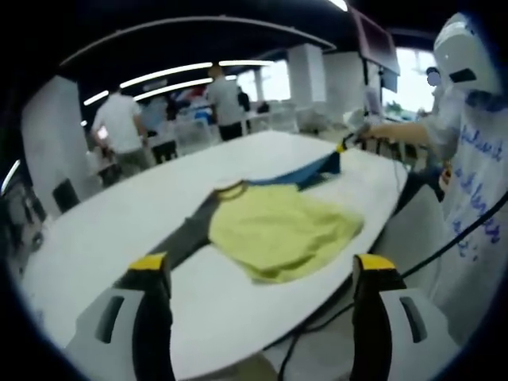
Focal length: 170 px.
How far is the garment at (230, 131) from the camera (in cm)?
234.8
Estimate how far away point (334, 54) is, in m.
3.488
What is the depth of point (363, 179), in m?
0.572
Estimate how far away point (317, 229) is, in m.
0.386
